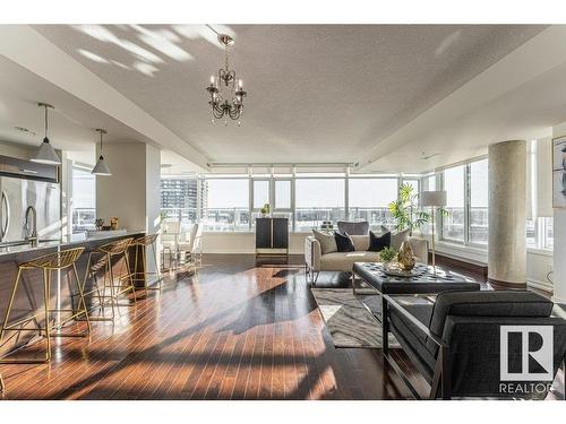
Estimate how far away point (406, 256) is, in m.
3.96
